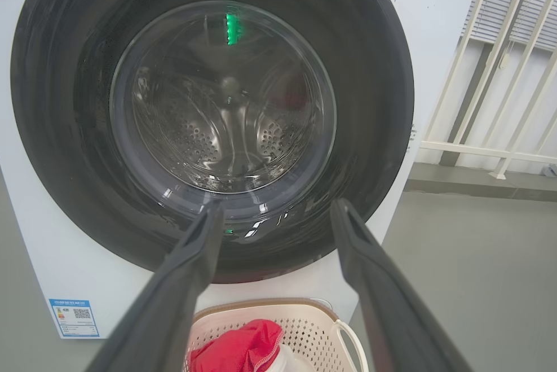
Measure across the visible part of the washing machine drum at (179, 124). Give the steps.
Physical size ≈ 46.9 cm
Edge pixels: (17, 124), (410, 124)
Apparent size = 410 - 17 = 393 px
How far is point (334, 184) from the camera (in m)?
0.40
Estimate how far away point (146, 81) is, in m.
0.36
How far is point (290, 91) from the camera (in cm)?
38.0
